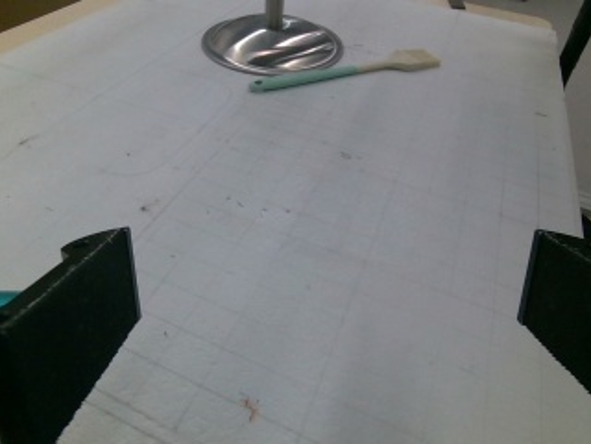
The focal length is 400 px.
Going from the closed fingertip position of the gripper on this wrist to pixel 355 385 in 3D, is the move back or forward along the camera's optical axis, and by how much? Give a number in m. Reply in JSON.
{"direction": "forward", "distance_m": 0.068}

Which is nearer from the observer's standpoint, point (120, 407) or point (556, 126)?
point (120, 407)

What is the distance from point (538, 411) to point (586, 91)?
4.155 ft

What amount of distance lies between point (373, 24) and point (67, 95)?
13.73 inches

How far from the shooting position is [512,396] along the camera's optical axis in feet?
0.60

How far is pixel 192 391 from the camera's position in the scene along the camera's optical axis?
175 mm

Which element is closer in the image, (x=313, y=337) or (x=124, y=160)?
(x=313, y=337)

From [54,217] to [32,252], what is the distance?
0.089 feet

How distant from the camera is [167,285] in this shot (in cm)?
21.0

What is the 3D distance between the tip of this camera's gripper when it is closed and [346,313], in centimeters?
10.4

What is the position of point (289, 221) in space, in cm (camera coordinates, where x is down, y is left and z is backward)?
(-0.1, 0.4, -25.0)

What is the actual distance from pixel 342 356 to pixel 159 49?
0.35 m

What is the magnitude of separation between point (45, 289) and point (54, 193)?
0.22 meters

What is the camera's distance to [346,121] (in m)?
0.33

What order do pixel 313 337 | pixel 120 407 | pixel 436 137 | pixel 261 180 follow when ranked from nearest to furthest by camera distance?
pixel 120 407 → pixel 313 337 → pixel 261 180 → pixel 436 137

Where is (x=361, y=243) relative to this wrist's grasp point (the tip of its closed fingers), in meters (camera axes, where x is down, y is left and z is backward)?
(0.006, -0.032, -0.128)

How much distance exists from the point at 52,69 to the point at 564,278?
0.42 m

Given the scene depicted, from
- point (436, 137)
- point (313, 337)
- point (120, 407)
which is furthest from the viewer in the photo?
point (436, 137)

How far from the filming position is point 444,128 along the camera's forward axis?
13.20 inches

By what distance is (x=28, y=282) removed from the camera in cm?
20.5

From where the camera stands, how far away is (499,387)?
187 millimetres

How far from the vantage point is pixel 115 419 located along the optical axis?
164 mm

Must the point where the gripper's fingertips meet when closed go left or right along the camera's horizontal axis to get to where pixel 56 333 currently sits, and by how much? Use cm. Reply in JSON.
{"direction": "left", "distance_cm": 4.7}

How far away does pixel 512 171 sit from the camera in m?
0.30

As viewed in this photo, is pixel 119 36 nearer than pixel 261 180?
No

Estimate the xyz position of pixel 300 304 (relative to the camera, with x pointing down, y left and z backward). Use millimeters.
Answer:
(43, -2, -209)

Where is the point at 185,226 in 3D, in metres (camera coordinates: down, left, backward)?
(0.003, 0.066, -0.240)
